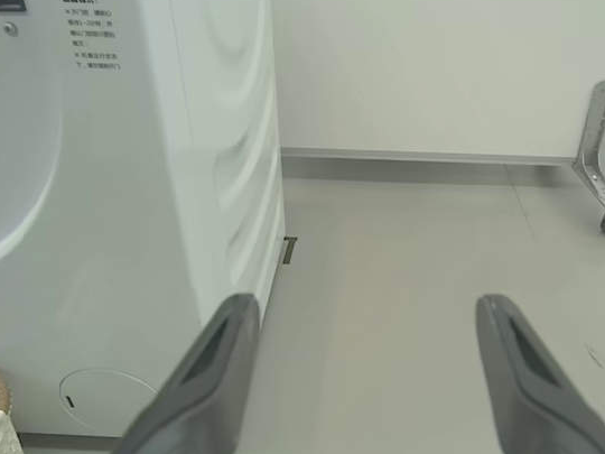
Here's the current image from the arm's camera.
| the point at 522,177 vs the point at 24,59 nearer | the point at 24,59 |
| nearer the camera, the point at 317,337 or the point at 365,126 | the point at 317,337 |
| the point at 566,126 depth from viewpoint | 1.01 meters |
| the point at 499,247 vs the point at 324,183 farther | the point at 324,183 |
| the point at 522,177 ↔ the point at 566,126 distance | 0.16 meters |
